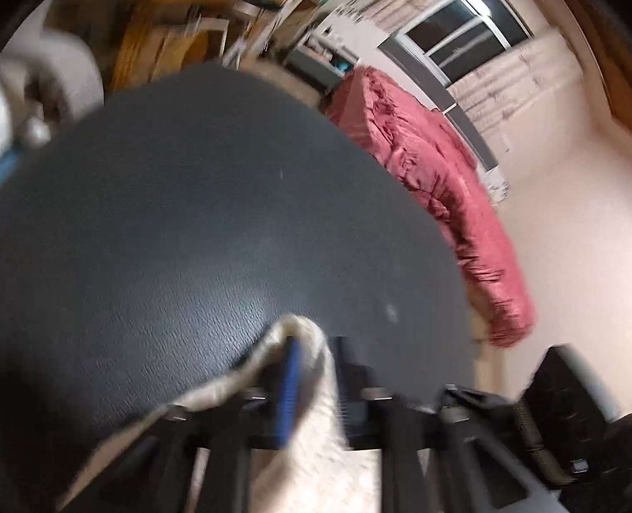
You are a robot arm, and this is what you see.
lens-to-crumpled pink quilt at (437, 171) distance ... 70.0 centimeters
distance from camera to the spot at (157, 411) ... 8.2 centimeters
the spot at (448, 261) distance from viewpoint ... 41.1 centimeters
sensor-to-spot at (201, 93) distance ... 19.5 centimeters
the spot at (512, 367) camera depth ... 163.0 centimeters
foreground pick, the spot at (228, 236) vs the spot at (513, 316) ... the spot at (228, 236)
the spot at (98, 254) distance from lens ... 9.4 centimeters
